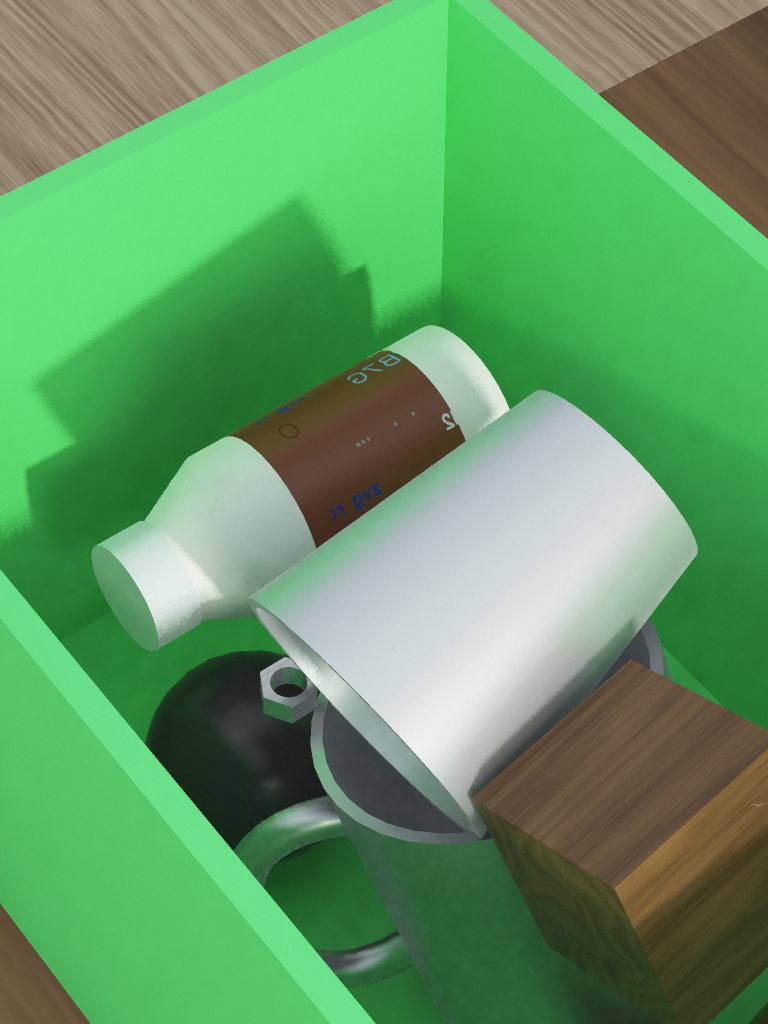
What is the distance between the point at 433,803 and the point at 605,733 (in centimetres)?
6.4

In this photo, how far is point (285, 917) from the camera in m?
0.49

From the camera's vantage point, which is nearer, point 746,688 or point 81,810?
point 81,810

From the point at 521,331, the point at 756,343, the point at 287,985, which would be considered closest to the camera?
the point at 287,985

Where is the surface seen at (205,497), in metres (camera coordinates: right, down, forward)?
(-0.044, -0.004, 0.642)

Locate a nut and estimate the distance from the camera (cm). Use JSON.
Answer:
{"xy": [286, 705], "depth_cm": 61.0}

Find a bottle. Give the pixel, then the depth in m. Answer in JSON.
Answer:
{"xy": [292, 484], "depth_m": 0.643}

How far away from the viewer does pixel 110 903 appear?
582 millimetres

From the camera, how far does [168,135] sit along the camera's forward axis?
627mm

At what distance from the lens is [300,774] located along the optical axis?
2.154ft

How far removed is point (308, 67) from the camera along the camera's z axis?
643 millimetres

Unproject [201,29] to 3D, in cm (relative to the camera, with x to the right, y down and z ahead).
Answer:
(-14.9, -39.4, 212.9)

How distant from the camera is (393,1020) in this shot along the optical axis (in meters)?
0.67

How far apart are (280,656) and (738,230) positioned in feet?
0.55

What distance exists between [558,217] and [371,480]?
0.277ft

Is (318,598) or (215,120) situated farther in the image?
(215,120)

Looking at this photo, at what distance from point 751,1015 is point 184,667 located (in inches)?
7.29

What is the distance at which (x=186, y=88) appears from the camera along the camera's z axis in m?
2.08

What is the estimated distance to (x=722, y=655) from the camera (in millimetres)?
711
